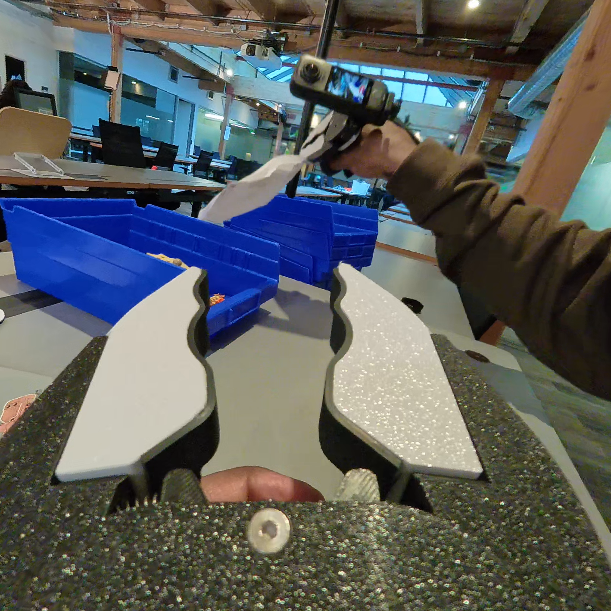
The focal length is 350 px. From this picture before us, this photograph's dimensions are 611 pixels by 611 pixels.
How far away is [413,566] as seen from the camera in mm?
49

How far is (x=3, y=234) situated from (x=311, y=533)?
236.2cm

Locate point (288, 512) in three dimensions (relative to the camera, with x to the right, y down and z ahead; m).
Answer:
(-0.003, 0.031, 0.053)

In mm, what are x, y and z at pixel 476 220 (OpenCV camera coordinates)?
(191, -99, 416)

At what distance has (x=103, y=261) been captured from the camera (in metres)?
0.344

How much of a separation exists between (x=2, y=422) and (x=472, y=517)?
29.5cm

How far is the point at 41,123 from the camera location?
4.878 feet

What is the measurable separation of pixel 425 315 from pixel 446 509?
0.932 meters

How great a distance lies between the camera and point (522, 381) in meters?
0.530

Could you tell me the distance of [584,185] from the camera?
4327mm

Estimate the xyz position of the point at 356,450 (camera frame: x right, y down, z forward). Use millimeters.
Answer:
(9, 29, 71)

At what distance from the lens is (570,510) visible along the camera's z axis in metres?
0.062

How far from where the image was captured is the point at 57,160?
201.2 cm

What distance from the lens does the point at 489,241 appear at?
16.44 inches

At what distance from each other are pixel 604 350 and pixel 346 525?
1.406 feet

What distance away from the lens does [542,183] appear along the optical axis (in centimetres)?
149.5
